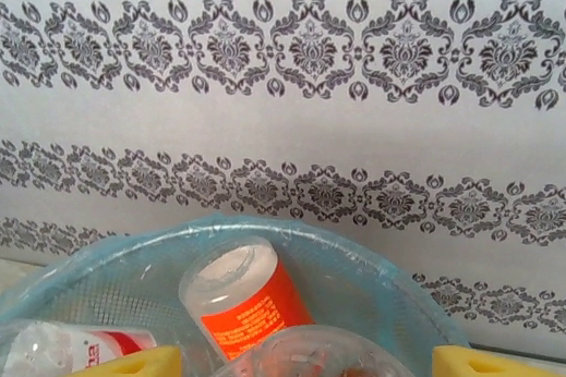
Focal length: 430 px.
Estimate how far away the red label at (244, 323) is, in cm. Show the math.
True span ≈ 5.1 cm
Endpoints: (215, 341), (296, 292)
Span in the image = √((296 − 215)² + (341 − 292)²) = 95 px
Depth = focal length × true span / span in the image = 430 × 5.1 / 95 = 23.1 cm
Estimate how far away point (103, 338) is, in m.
0.210
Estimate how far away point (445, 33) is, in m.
0.253
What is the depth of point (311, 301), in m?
0.268
